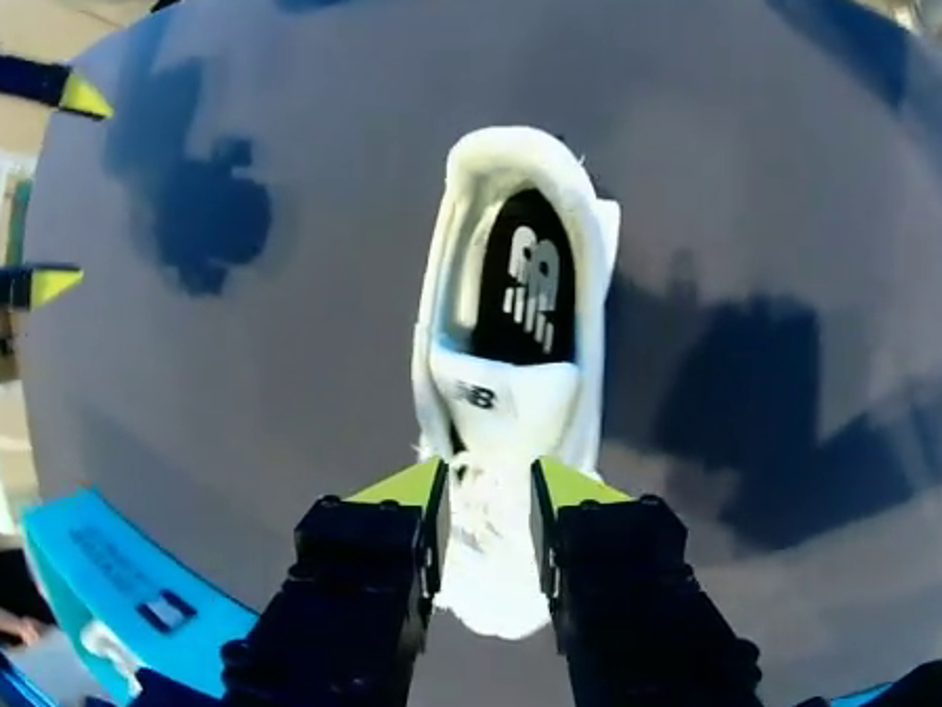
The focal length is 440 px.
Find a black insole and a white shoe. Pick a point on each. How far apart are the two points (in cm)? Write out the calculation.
Black insole: at (529, 263), depth ~ 22.3 cm
White shoe: at (544, 405), depth ~ 15.9 cm
Gap in the image plane ~ 5.6 cm
Depth gap = 22.3 - 15.9 = 6.4 cm
Distance = sqrt(gap in the image plane**2 + depth gap**2) = sqrt(5.6**2 + 6.4**2) = 8.5 cm
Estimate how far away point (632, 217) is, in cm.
25.3
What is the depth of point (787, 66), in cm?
22.9
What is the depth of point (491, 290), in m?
0.230
